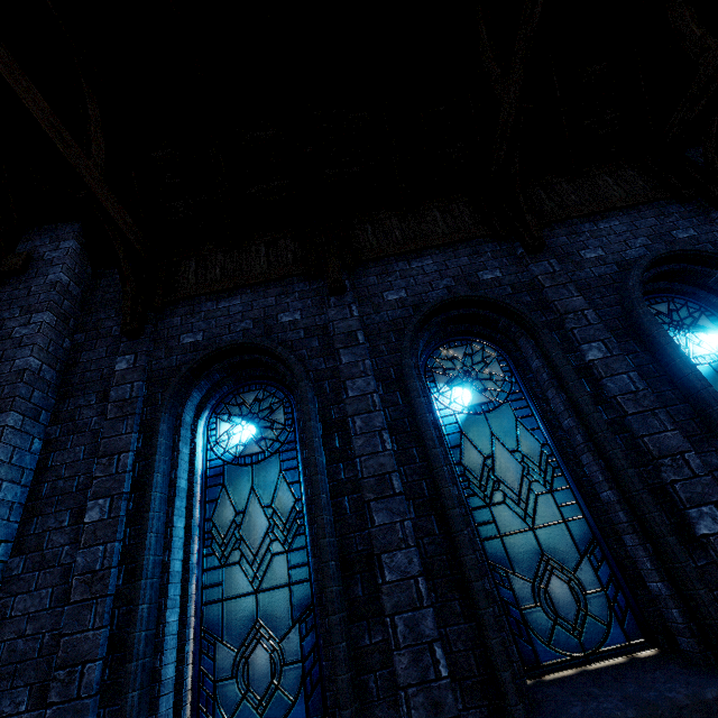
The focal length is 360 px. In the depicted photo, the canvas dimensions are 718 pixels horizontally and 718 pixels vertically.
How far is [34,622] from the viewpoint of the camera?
347 centimetres

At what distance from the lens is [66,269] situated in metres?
5.53

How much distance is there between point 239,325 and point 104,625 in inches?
140

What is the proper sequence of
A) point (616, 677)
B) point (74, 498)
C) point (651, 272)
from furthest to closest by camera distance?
point (651, 272), point (74, 498), point (616, 677)

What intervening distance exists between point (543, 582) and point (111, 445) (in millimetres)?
5008

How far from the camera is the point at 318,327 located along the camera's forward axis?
5.06 meters

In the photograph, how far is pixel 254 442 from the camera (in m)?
4.65

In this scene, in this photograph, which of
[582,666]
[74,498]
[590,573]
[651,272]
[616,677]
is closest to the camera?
[616,677]

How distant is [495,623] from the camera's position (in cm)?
295

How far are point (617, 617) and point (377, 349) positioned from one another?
3.65m

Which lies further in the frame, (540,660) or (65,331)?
(65,331)

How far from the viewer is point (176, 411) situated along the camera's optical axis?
4449mm

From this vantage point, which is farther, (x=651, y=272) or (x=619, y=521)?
(x=651, y=272)

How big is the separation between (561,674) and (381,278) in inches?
190

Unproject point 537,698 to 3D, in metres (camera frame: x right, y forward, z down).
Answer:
(1.46, 2.92, 2.76)

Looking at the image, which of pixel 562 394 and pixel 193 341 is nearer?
pixel 562 394

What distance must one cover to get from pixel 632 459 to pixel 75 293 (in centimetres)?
780

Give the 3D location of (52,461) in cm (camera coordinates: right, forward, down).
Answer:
(-371, 434, 124)

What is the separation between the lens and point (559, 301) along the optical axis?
483cm

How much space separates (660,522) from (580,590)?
1021 millimetres

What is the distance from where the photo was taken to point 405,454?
399cm

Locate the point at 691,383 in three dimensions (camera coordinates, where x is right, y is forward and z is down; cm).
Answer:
(365, 394, 26)

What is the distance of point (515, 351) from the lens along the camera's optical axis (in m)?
4.89
